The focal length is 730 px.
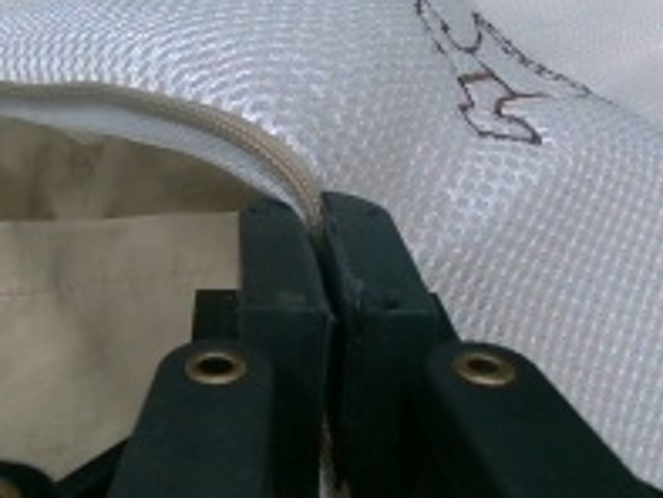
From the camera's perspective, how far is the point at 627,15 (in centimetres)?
35.7

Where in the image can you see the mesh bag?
[580,220]

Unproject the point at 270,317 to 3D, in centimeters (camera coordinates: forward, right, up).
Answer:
(8.0, -0.7, -0.7)

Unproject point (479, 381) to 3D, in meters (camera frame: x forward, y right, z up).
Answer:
(0.073, 0.014, -0.013)

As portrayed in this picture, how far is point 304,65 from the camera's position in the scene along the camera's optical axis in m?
0.162

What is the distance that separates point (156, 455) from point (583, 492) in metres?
0.033

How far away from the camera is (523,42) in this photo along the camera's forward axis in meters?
0.342

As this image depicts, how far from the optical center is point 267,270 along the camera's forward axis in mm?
88

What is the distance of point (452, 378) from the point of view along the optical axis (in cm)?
7.3

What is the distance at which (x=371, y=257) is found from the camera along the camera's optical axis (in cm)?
9.2

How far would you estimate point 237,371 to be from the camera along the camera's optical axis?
0.237ft

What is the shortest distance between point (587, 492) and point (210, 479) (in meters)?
0.029

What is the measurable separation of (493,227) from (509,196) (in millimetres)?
10

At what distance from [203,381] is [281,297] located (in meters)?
0.015

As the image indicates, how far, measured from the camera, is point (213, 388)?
6.9cm
